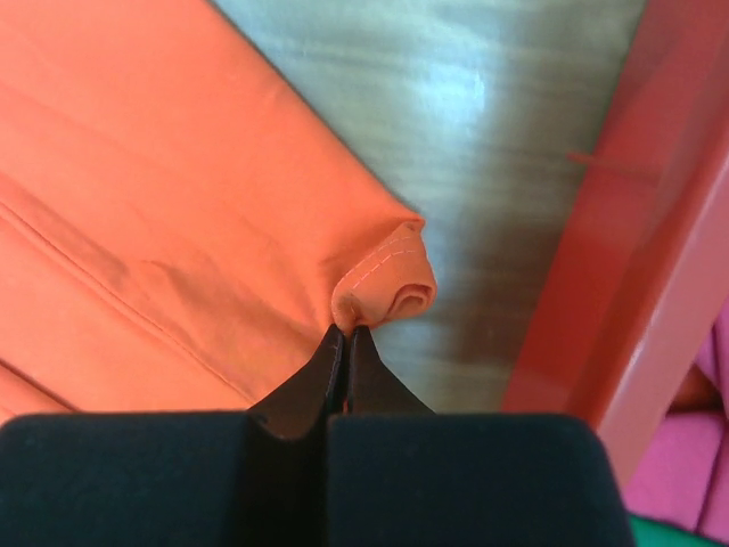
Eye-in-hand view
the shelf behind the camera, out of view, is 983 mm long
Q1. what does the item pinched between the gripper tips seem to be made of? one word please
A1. fabric

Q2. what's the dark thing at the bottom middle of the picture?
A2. a two-fingered gripper

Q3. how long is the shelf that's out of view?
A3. 983 mm

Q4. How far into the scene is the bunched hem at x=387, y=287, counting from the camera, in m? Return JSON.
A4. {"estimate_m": 0.142}

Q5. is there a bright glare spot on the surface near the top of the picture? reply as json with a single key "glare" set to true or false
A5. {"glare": true}

